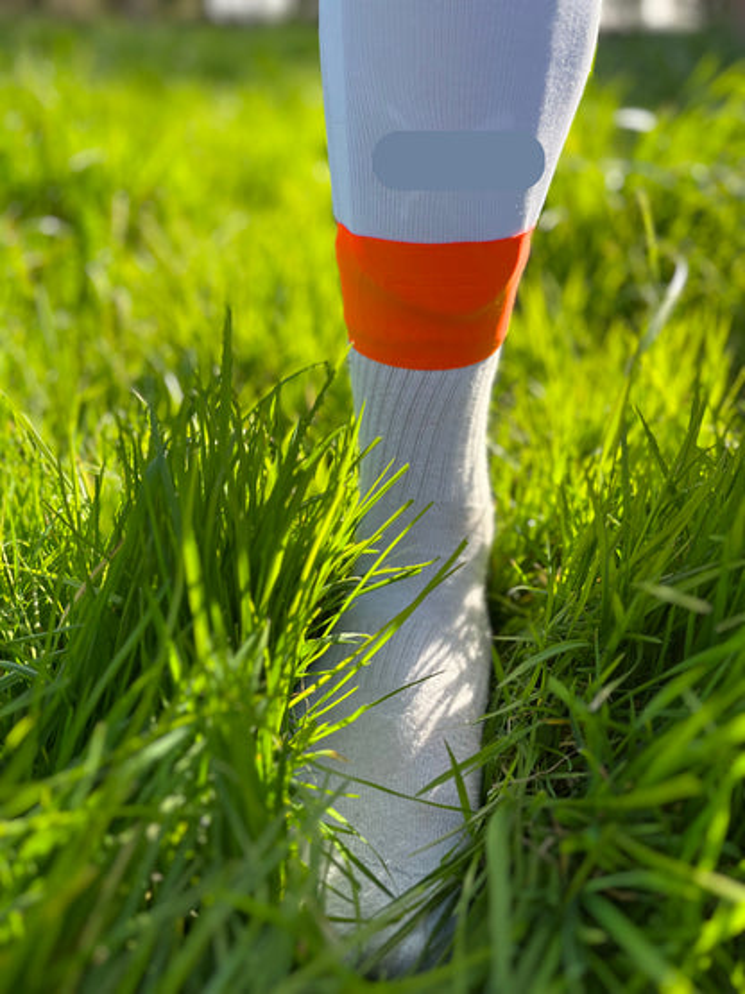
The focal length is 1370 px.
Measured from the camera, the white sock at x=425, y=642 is 74.6 cm away.
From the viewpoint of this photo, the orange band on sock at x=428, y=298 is 70.4 cm away.
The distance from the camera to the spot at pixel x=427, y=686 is 73.2 cm.
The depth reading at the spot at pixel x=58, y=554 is 73.1 cm.
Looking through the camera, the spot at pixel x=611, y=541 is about 69.8 cm away.
